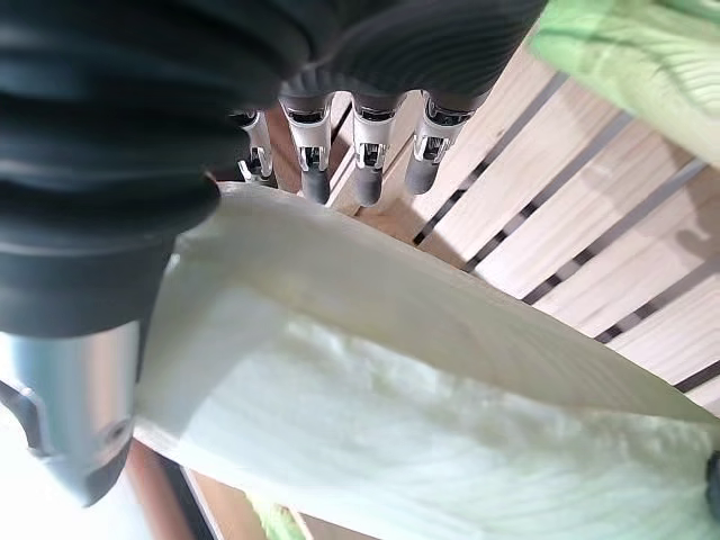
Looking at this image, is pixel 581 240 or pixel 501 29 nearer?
pixel 501 29

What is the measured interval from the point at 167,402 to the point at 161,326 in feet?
0.06

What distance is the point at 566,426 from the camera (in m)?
0.10

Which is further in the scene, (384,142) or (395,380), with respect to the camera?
(384,142)

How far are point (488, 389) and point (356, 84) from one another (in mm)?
83

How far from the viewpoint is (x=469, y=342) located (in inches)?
3.84

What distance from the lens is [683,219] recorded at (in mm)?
362

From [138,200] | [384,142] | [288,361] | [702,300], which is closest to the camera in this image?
[138,200]

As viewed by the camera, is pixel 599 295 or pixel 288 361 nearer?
pixel 288 361

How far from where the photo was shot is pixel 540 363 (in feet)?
0.33

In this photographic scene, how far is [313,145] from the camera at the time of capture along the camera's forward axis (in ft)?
0.43

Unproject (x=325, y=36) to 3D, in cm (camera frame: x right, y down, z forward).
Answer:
(-0.3, -4.4, 6.3)

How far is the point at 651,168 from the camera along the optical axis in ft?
1.22

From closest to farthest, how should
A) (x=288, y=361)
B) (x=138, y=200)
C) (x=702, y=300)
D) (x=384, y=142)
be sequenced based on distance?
(x=138, y=200) < (x=288, y=361) < (x=384, y=142) < (x=702, y=300)

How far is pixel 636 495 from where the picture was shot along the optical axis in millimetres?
100

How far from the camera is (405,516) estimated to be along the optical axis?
92 millimetres

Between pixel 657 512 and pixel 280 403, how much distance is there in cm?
11.2

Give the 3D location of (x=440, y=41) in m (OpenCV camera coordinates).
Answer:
(0.019, -0.049, 0.071)

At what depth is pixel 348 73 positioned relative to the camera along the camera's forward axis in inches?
3.13

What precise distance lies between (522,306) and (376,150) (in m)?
0.09

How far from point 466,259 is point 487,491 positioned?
0.45 metres

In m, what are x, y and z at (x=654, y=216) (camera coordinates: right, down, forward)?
(0.327, -0.074, 0.375)
